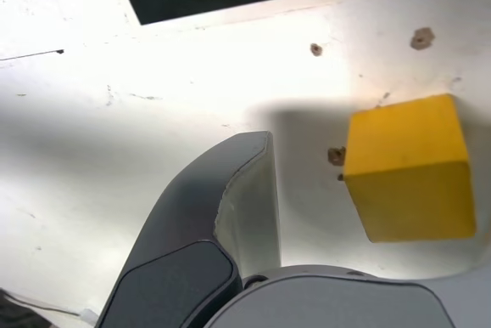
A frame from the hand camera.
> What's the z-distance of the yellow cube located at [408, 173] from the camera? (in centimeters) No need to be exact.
11 centimeters
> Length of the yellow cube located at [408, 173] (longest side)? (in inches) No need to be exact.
2 inches
